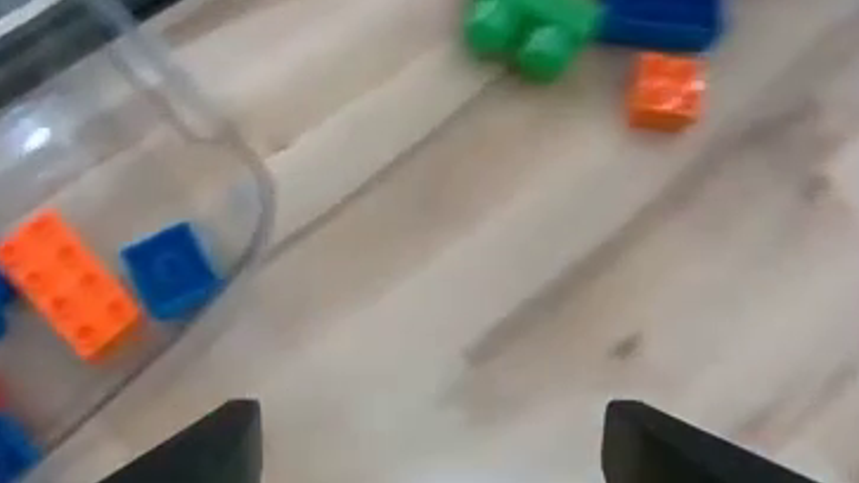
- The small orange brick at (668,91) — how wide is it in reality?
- To grasp the small orange brick at (668,91), the gripper must open about 1.5 inches.
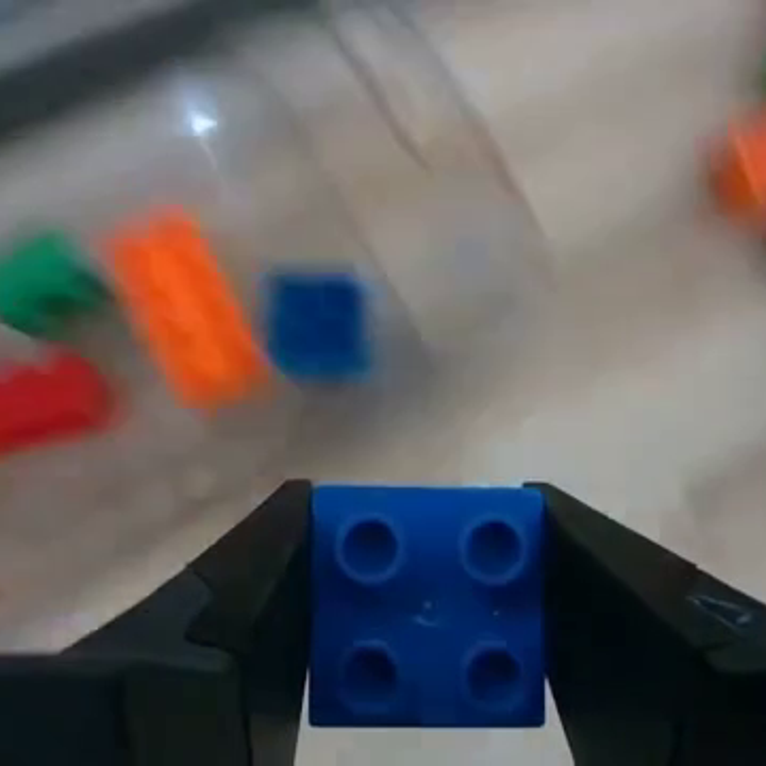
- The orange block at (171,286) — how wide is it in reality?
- To grasp the orange block at (171,286), the gripper must open about 1.3 inches.
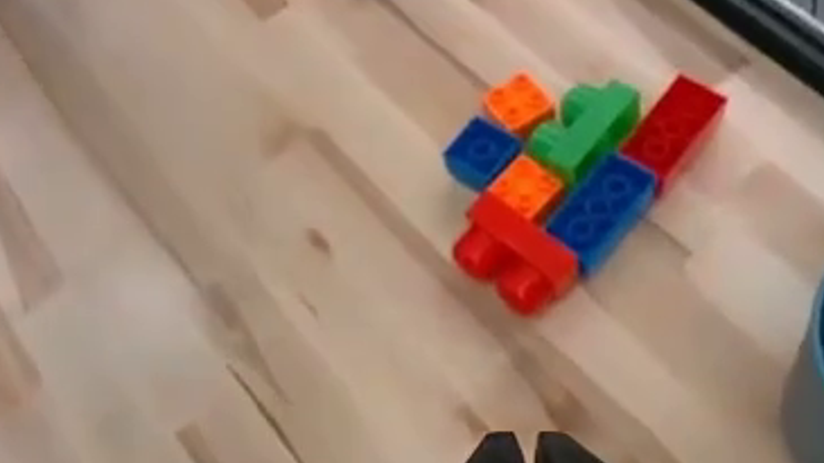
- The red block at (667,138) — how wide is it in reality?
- To grasp the red block at (667,138), the gripper must open about 1.4 inches.
